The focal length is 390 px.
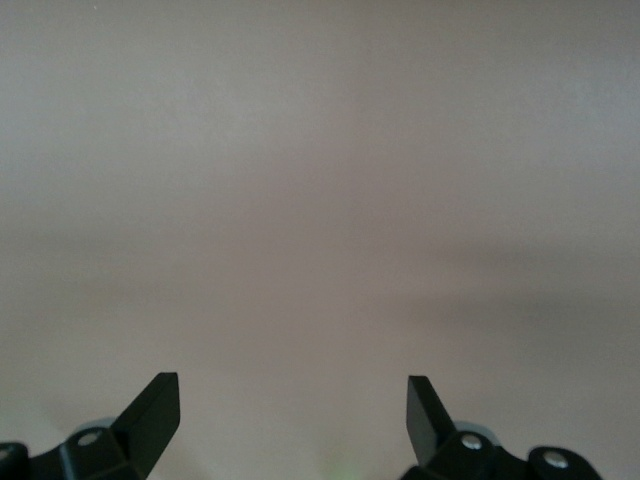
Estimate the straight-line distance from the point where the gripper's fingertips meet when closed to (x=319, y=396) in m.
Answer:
0.51

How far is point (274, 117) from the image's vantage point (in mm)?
551

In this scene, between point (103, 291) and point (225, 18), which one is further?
point (103, 291)

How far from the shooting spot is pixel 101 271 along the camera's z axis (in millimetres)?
628

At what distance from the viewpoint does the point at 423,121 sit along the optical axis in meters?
0.53

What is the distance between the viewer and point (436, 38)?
0.51 metres

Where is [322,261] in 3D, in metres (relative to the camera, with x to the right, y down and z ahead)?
(0.000, 0.030, 0.589)

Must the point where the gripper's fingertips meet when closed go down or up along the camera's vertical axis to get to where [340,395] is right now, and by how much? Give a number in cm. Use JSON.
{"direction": "down", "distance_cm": 19.3}

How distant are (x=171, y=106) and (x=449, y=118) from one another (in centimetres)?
39.7

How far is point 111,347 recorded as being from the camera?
2.155ft

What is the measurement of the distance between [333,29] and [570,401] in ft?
2.15

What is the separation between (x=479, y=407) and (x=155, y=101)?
685 millimetres

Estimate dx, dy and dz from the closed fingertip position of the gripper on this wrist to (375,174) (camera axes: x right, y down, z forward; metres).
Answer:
(0.087, -0.156, 0.390)

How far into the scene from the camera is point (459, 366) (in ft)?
1.98

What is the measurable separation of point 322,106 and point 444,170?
193mm

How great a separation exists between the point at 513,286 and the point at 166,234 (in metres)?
0.53

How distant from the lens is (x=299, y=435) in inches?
25.89

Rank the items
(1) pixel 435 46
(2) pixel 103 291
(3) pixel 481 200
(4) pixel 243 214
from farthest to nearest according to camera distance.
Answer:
(2) pixel 103 291 > (4) pixel 243 214 > (3) pixel 481 200 > (1) pixel 435 46

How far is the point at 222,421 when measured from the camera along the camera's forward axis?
667mm

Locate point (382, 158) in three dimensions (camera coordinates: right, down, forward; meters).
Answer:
(0.085, -0.118, 0.548)

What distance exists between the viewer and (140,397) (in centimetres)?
13.0

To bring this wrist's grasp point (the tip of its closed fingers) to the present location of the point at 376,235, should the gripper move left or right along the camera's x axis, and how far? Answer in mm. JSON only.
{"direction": "right", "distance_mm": 90}

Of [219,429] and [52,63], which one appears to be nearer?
[52,63]

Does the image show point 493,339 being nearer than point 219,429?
Yes

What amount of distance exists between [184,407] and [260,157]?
450 mm

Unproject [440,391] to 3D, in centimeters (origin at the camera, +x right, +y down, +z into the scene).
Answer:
(18.8, 23.9, 61.5)

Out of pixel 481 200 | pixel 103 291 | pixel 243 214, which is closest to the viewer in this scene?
pixel 481 200
